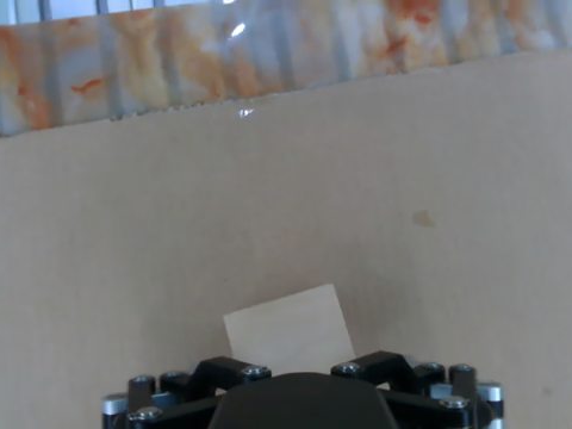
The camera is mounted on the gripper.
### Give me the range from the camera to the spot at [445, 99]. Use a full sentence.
The z-distance from the camera to the spot at [445, 99] is 37.2 cm.

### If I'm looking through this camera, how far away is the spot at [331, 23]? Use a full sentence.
Measured from the camera, the spot at [331, 23] is 38.8 cm away.

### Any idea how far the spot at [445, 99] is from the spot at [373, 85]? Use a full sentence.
The spot at [445, 99] and the spot at [373, 85] are 5.1 cm apart.

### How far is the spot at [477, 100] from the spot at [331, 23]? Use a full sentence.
The distance of the spot at [477, 100] from the spot at [331, 23] is about 11.7 cm.

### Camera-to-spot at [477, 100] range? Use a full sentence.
The depth of the spot at [477, 100] is 37.2 cm.

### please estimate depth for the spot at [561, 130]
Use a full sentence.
In camera coordinates, the spot at [561, 130] has a depth of 36.9 cm.

